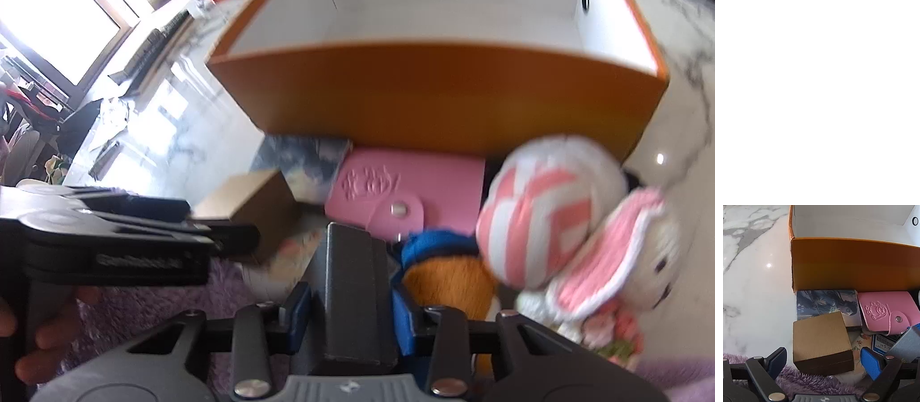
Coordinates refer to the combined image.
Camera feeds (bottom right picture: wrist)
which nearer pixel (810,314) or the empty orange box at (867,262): the empty orange box at (867,262)
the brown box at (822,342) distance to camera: 15.5 centimetres
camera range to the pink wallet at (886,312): 21.6 centimetres
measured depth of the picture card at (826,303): 21.6 centimetres
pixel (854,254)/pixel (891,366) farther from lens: pixel (854,254)
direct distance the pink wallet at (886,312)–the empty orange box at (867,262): 8.1 centimetres
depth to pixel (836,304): 21.6 centimetres
